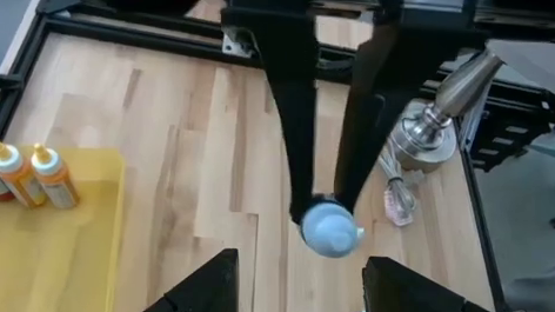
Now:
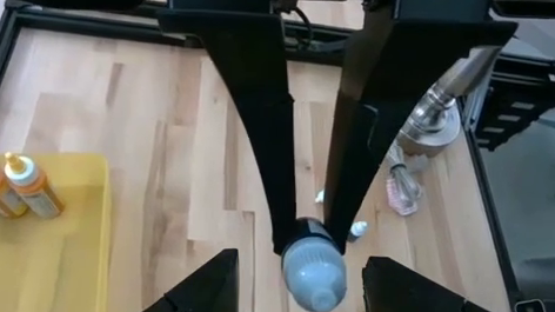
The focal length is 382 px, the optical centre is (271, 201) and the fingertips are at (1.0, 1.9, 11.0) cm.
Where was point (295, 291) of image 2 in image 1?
[314, 242]
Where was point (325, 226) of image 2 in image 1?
[337, 198]
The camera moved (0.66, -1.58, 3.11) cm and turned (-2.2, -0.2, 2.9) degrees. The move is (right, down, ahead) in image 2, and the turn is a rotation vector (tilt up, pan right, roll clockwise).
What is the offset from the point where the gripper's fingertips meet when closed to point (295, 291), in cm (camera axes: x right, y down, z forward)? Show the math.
In image 1: (314, 242)
Lens distortion: small
Corrected for the turn = (314, 242) rotated by (2.2, 0.2, -2.9) degrees = (317, 225)
Shift in y = 225 - 291 = -66 px
Pixels from centre = 225 - 201 = 24 px
Depth = (focal length * move down - pixels from centre * move ahead) / shift = (382 * (-1.58) - 24 * 3.11) / (-66) = (-603.56 - 74.64) / (-66) = -678.2 / (-66) = 10.3 cm
Right of the camera = (x - centre x) * depth / focal length = (295 - 271) * 10.3 / 382 = 0.6 cm
Down from the camera = (y - centre y) * depth / focal length = (291 - 201) * 10.3 / 382 = 2.4 cm
From the fingertips = (right, down, depth) - fingertips = (0.6, 2.4, 10.3) - (1.0, 1.9, 11.0) = (-0.4, 0.5, -0.7) cm
Would closing now pinch that exact spot? yes
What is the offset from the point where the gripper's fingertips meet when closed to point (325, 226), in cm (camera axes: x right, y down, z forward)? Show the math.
In image 1: (337, 198)
Lens distortion: small
Corrected for the turn = (337, 198) rotated by (2.2, 0.2, -2.9) degrees = (338, 180)
Shift in y = 180 - 226 = -46 px
Pixels from centre = 180 - 201 = -21 px
Depth = (focal length * move down - pixels from centre * move ahead) / shift = (382 * (-1.58) - (-21) * 3.11) / (-46) = (-603.56 - (-65.31)) / (-46) = -538.25 / (-46) = 11.7 cm
Right of the camera = (x - centre x) * depth / focal length = (325 - 271) * 11.7 / 382 = 1.7 cm
Down from the camera = (y - centre y) * depth / focal length = (226 - 201) * 11.7 / 382 = 0.8 cm
From the fingertips = (right, down, depth) - fingertips = (1.7, 0.8, 11.7) - (1.0, 1.9, 11.0) = (0.7, -1.1, 0.7) cm
Would closing now pinch that exact spot? maybe
